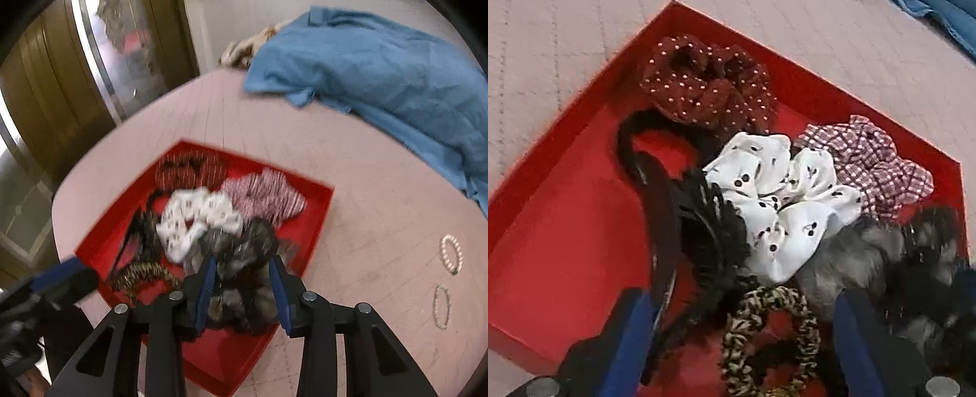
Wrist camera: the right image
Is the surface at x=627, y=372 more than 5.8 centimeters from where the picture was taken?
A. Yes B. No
A
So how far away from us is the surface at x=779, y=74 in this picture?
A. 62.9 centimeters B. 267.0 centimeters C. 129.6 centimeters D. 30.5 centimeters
D
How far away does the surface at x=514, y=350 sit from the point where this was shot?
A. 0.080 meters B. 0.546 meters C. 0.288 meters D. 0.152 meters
D
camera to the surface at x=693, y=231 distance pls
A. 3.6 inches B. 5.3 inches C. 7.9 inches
C
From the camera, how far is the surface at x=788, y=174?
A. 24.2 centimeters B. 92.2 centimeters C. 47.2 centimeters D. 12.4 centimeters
A
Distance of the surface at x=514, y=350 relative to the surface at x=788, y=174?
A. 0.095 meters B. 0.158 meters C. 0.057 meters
B
